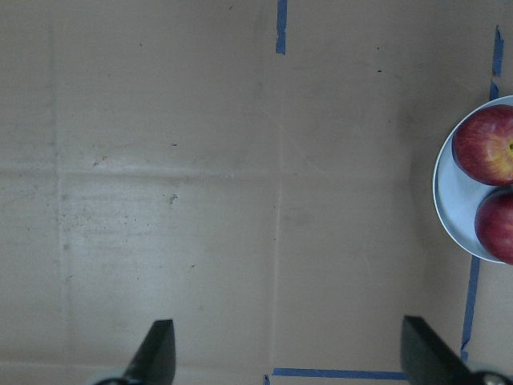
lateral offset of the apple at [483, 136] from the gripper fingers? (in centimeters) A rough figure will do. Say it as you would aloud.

Right twenty centimetres

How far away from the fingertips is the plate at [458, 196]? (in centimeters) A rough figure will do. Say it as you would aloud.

Thirty-four centimetres

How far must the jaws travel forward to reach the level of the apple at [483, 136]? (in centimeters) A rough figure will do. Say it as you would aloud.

Twenty centimetres

